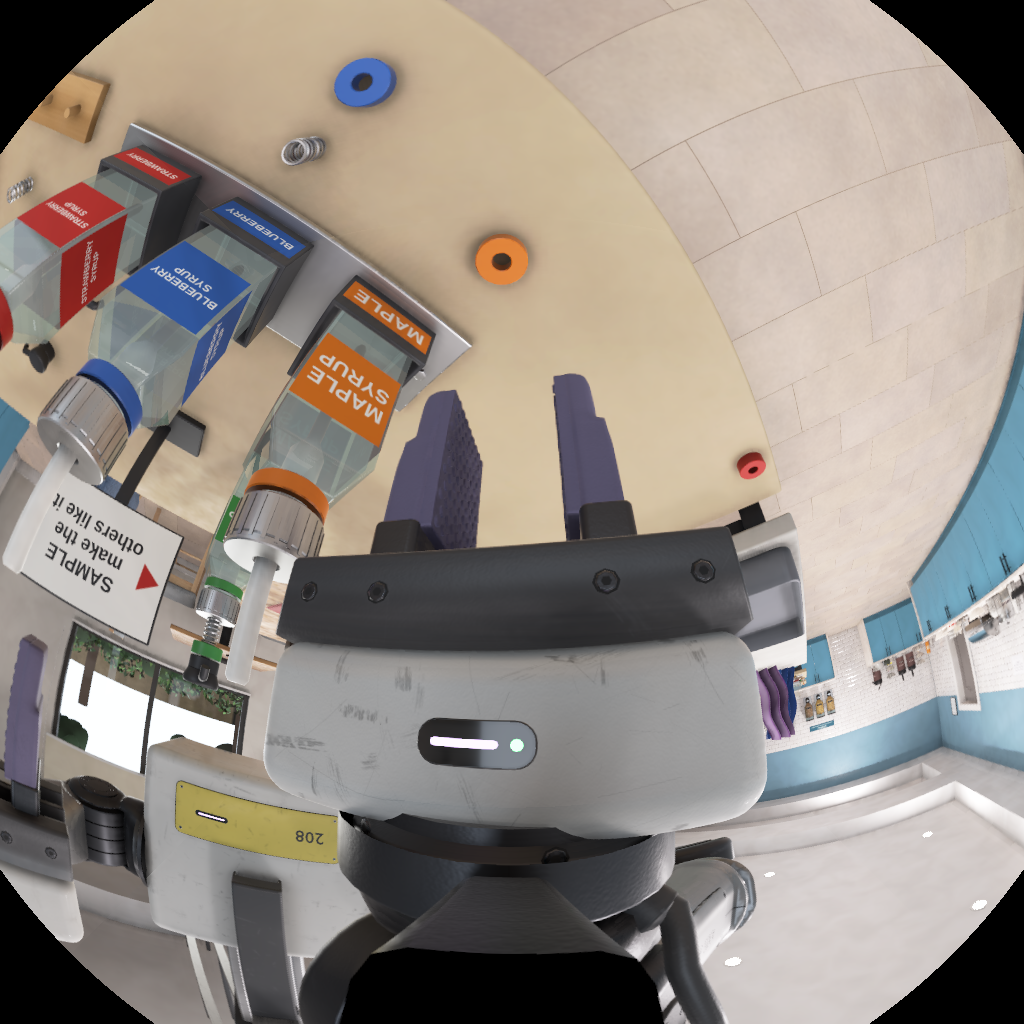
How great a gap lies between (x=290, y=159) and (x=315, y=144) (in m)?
0.016

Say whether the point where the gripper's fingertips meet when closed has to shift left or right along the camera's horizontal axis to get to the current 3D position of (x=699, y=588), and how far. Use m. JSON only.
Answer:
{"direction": "right", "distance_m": 0.032}

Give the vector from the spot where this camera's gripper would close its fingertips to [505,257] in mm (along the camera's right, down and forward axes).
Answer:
(-5, -125, 65)

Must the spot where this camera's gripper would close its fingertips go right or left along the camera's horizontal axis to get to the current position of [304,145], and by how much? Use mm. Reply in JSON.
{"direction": "left", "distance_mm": 106}

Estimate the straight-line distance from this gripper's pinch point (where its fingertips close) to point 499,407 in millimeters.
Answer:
178

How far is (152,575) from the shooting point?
23.1 centimetres

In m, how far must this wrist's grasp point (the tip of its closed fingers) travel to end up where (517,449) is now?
0.212

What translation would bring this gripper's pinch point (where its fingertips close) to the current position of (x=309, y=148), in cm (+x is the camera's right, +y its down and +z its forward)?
(-10.5, -15.8, -2.0)

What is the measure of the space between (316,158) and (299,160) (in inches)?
0.81

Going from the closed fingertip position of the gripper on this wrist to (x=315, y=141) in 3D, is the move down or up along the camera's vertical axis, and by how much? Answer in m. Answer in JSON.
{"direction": "up", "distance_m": 0.169}

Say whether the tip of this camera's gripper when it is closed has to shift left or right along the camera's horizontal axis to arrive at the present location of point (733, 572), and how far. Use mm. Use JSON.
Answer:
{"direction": "right", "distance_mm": 39}

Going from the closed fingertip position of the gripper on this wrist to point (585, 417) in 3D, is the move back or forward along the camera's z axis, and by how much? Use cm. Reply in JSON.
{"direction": "back", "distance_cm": 3.2}

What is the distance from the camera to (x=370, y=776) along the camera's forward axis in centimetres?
4.8

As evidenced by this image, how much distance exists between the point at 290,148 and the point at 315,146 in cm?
1.5

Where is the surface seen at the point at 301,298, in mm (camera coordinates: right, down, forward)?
(-144, -146, 200)

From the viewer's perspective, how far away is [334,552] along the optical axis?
518 mm

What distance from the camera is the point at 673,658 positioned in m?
0.053

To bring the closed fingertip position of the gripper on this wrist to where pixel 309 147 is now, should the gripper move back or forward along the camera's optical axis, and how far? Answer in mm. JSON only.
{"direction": "back", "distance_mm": 19}

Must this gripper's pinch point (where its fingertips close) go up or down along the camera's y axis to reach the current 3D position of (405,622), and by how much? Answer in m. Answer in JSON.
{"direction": "down", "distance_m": 0.050}

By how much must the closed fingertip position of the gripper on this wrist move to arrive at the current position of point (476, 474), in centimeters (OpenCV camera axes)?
(-1.3, 1.7, 0.4)
